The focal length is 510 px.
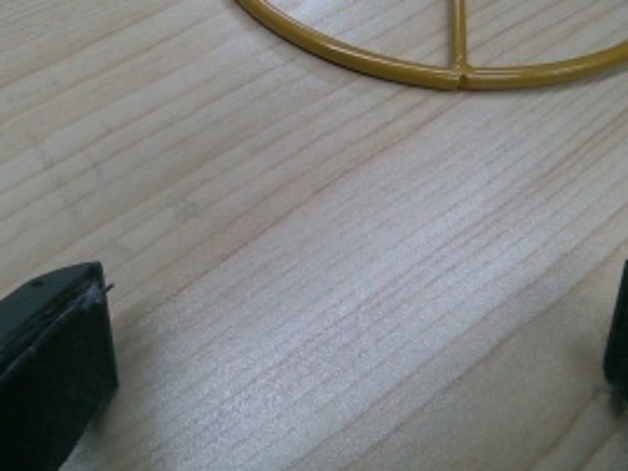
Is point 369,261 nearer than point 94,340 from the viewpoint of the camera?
No

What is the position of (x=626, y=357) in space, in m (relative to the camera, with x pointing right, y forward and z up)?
(0.058, 0.094, -0.023)

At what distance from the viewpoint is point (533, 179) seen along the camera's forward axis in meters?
0.149

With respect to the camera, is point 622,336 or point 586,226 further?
point 586,226

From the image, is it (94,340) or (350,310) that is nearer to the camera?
(94,340)

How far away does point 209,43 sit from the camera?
0.171m

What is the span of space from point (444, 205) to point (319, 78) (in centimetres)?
5.8

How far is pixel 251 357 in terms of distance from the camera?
0.407ft

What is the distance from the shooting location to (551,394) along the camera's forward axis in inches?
4.79

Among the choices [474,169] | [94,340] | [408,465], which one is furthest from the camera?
[474,169]

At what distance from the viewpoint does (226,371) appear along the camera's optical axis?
0.122m

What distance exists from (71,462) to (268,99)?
0.113 meters

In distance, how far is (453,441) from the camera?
0.382 feet

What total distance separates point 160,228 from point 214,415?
5.3 cm

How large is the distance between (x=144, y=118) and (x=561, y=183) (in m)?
0.126

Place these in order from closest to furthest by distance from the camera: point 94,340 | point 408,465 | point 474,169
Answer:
1. point 94,340
2. point 408,465
3. point 474,169

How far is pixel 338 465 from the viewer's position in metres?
0.114

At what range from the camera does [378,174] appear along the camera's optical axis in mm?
149

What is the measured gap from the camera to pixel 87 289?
8.4 cm

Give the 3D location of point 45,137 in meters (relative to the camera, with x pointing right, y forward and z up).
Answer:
(-0.081, 0.153, 0.030)

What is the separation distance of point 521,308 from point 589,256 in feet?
0.085

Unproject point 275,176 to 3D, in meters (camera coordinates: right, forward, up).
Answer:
(-0.011, 0.148, 0.017)

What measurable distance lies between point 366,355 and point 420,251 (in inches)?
1.27
